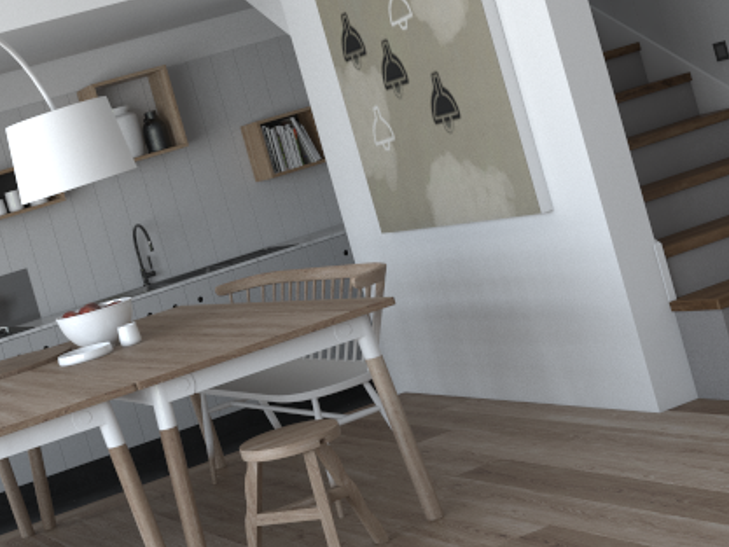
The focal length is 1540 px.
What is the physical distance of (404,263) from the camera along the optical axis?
23.9 ft

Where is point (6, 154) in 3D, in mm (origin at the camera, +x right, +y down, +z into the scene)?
(-2014, -674, 8560)

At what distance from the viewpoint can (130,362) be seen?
5.33 m

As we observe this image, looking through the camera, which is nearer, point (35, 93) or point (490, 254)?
point (490, 254)

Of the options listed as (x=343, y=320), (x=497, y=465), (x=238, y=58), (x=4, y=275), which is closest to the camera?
(x=343, y=320)

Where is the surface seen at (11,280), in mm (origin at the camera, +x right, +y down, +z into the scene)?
(-1977, 42, 8547)

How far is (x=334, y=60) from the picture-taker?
7170 mm

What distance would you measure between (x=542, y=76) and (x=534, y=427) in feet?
4.46

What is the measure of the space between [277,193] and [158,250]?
0.83 m

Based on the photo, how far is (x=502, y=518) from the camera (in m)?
5.07

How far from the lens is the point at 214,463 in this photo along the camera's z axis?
21.8ft

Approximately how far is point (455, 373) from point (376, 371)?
6.61 feet

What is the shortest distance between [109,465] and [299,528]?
9.39ft

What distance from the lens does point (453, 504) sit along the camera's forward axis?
5385 millimetres

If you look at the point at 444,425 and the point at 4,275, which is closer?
the point at 444,425

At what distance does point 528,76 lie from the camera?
6.02 metres

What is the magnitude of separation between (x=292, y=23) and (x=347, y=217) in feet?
3.22

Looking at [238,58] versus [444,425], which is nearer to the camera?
[444,425]

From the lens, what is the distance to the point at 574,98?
5.84 metres

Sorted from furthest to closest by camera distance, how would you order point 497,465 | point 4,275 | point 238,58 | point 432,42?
point 238,58, point 4,275, point 432,42, point 497,465

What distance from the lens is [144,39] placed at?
897cm

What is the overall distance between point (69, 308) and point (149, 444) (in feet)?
3.21

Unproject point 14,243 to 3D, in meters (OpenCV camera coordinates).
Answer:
(-1.96, -0.17, 8.57)
